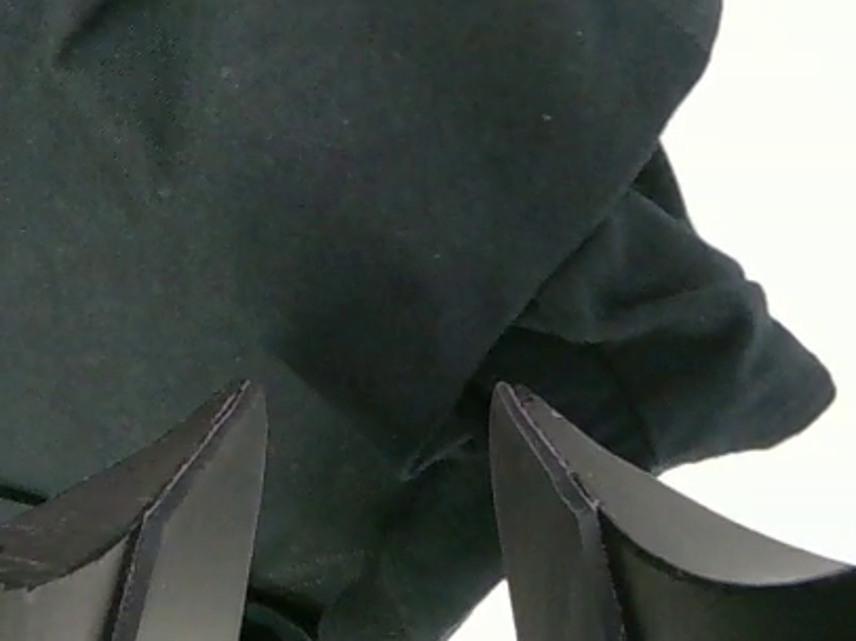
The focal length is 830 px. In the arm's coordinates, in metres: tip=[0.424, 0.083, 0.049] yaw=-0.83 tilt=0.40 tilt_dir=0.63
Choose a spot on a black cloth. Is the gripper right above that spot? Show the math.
Black cloth: at (131, 95)
Where the gripper would land: (371, 345)
Gap right in the picture ~ -0.042 m
Gap up in the picture ~ 0.049 m
Picture right, in the arm's axes = (cos(yaw), sin(yaw)) = (cos(-0.83), sin(-0.83)) = (0.675, -0.738)
Picture up, in the arm's axes = (-sin(yaw), cos(yaw)) = (0.738, 0.675)
Move = gap right * picture right + gap up * picture up = -0.042 * (0.675, -0.738) + 0.049 * (0.738, 0.675) = (0.008, 0.064) m
New position = tip + move = (0.424, 0.083) + (0.008, 0.064) = (0.432, 0.147) m
Distance to move = sqrt(0.008**2 + 0.064**2) = 0.064 m
Lined up (within 0.02 m)? 0.064 >= 0.02, so no
